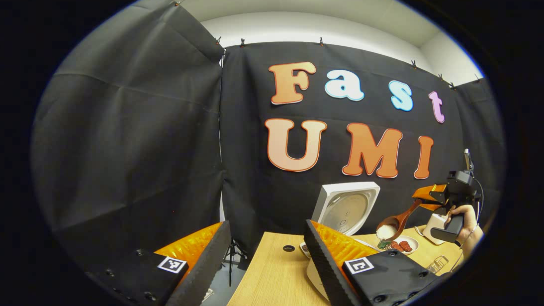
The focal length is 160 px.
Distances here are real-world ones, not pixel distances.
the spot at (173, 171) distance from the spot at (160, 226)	24.7 cm
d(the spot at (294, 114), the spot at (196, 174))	61.0 cm
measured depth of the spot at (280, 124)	86.0 cm
